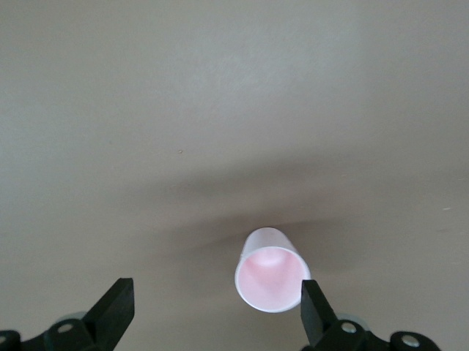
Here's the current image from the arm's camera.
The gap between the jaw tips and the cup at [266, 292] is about eighteen centimetres.
